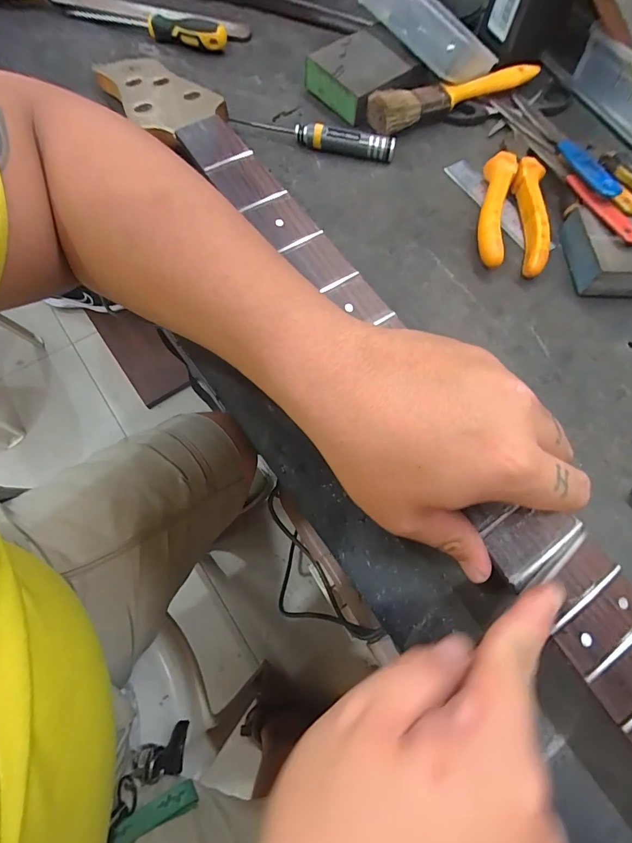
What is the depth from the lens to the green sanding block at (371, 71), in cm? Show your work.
Opposite edges: (324, 105), (406, 54)
Real size parallel to the image plane ≈ 9.1 cm
Size in pixels = sqrt((406 - 324)^2 + (105 - 54)^2) = 97 px
Focal length ≈ 380 px
Depth = focal length * real size / size in pixels = 380 * 9.1 / 97 = 35.6 cm
